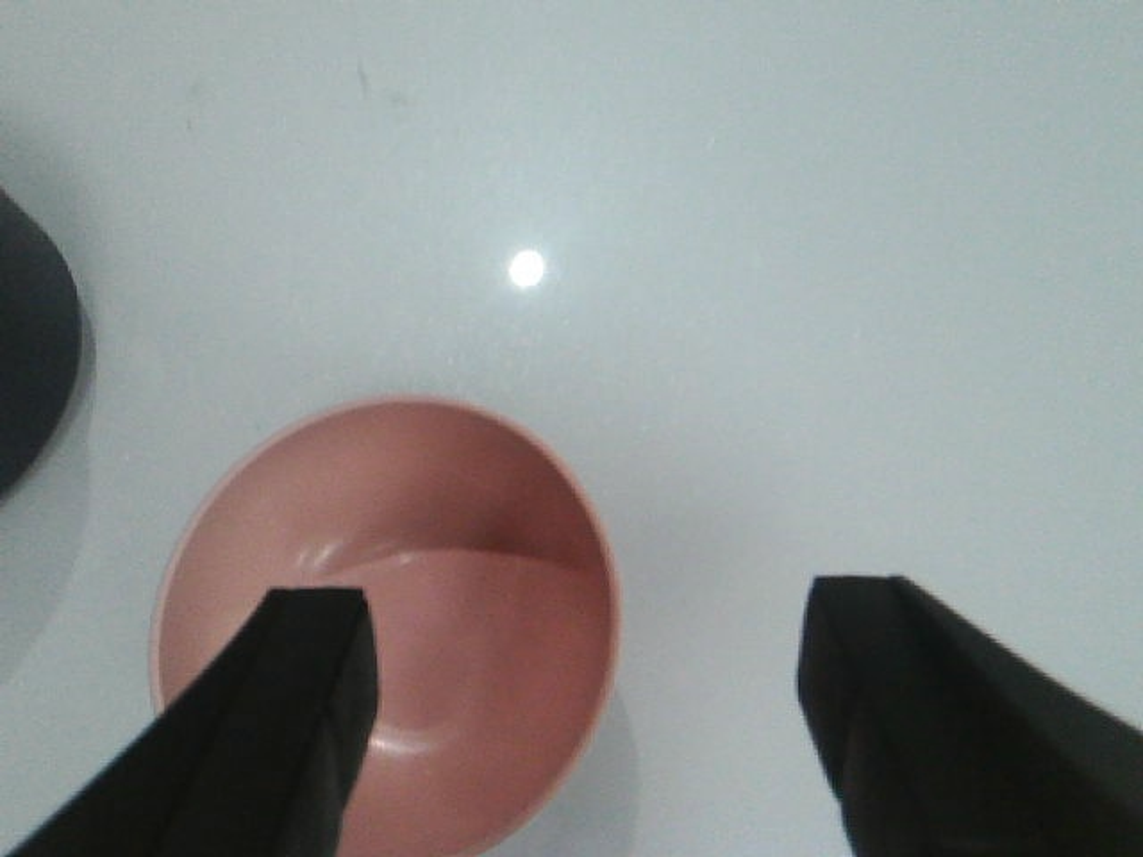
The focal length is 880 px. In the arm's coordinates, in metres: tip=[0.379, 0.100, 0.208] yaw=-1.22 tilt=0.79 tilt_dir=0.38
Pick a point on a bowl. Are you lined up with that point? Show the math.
Bowl: at (425, 504)
Spot straight below the gripper: (611, 747)
Offset right in the image ~ -0.056 m
Offset up in the image ~ 0.073 m
Image right, in the arm's axes = (cos(yaw), sin(yaw)) = (cos(-1.22), sin(-1.22)) = (0.344, -0.939)
Image up, in the arm's axes = (-sin(yaw), cos(yaw)) = (0.939, 0.344)
Move = offset right * image right + offset up * image up = -0.056 * (0.344, -0.939) + 0.073 * (0.939, 0.344) = (0.049, 0.078) m
New position = tip + move = (0.379, 0.100) + (0.049, 0.078) = (0.428, 0.178) m
Length of the move = sqrt(0.049**2 + 0.078**2) = 0.092 m
Lined up (within 0.02 m)? 0.092 >= 0.02, so no
